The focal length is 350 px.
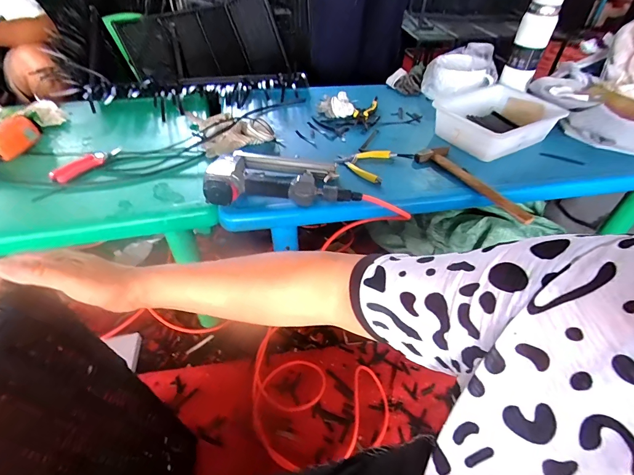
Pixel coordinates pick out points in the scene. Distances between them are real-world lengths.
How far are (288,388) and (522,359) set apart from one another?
773 mm

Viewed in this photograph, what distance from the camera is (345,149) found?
2.684 feet

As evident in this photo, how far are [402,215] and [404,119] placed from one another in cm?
35.8

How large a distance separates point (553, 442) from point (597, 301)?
81mm

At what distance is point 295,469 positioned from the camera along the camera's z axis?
76.2cm

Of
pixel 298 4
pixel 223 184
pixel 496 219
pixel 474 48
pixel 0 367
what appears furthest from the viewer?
pixel 298 4

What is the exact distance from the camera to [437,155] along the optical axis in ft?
2.512

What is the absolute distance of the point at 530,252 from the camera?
219mm

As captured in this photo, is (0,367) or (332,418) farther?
(332,418)

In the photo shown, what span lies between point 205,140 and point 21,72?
1.031 metres

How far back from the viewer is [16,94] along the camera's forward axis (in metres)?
1.354

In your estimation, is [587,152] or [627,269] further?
[587,152]

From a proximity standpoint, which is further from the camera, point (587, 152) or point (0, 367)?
point (587, 152)

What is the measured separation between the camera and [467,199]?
27.02 inches

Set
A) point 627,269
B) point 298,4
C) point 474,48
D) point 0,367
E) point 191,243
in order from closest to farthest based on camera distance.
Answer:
point 627,269 < point 0,367 < point 191,243 < point 474,48 < point 298,4

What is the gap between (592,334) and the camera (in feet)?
0.593

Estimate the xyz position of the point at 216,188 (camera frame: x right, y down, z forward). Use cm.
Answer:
(-17.5, -8.5, 60.4)

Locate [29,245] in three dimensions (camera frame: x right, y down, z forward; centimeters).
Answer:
(-50.5, 1.4, 60.9)

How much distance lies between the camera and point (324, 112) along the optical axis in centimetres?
90.7

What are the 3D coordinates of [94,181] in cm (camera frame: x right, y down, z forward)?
(-45.3, -11.5, 70.5)

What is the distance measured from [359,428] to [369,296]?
674mm

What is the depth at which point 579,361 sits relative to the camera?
185 millimetres

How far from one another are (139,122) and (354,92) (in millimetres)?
606
